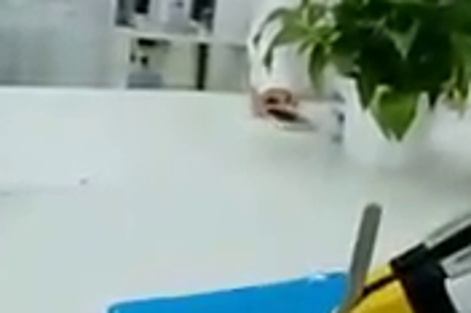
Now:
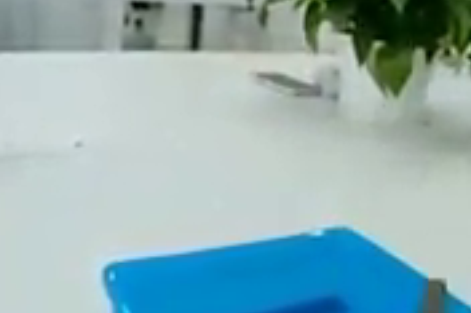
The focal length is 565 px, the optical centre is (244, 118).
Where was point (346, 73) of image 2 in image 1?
[350, 117]
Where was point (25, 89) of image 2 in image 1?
[31, 125]
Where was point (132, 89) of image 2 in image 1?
[137, 128]
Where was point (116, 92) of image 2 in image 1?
[121, 131]
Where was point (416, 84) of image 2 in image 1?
[419, 128]
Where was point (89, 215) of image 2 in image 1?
[93, 254]
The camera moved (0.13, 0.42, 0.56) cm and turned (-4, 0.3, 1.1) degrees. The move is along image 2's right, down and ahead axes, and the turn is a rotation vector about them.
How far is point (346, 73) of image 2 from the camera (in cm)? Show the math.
Match in image 1: (350, 117)
Lens distortion: small
Corrected for the turn = (350, 117) rotated by (4, -0.3, -1.1) degrees = (347, 75)
Disparity in y = 75 - 73 = 2 px, too small to triangulate
Depth: about 85.6 cm
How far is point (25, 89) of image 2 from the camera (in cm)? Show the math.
Match in image 1: (31, 125)
Lens distortion: too large to triangulate
Depth: about 80.5 cm
